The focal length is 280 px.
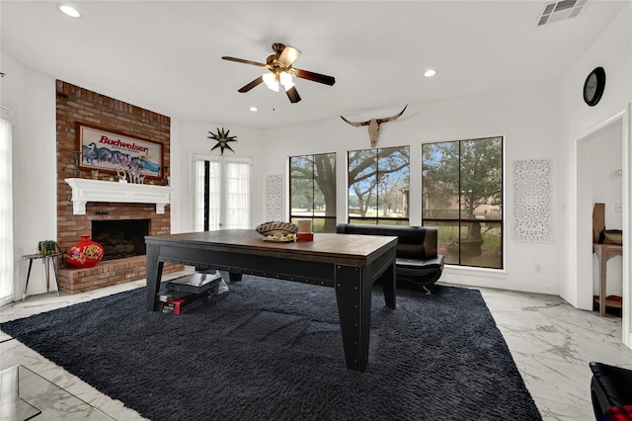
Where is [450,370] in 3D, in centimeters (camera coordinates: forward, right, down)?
(179, 87, 103)

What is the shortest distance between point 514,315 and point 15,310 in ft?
16.6

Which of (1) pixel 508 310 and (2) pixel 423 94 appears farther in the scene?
(2) pixel 423 94

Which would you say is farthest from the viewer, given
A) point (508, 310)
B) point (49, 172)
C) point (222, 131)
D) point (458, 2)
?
point (222, 131)

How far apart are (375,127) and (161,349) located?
3970 millimetres

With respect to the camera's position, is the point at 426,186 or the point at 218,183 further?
the point at 218,183

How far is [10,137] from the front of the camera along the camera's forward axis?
119 inches

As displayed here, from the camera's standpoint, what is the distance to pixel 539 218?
3566mm

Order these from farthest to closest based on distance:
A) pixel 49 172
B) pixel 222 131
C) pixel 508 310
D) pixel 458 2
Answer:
1. pixel 222 131
2. pixel 49 172
3. pixel 508 310
4. pixel 458 2

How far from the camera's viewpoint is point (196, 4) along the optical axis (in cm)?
216

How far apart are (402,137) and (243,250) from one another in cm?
331

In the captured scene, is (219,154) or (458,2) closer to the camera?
(458,2)

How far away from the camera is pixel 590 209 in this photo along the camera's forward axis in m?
2.99

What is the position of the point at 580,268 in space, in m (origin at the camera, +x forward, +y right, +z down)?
(3.00, 2.86, 0.62)

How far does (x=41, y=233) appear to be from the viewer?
3363 millimetres

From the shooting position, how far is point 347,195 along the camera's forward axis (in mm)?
4898

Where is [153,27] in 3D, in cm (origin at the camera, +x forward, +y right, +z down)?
(245, -143, -161)

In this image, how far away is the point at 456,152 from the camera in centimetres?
416

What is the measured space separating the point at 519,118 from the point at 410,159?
1.45 metres

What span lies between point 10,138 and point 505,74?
562 centimetres

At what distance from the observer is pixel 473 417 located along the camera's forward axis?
139 cm

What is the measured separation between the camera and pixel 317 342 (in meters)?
2.15

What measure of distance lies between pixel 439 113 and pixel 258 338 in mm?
3863
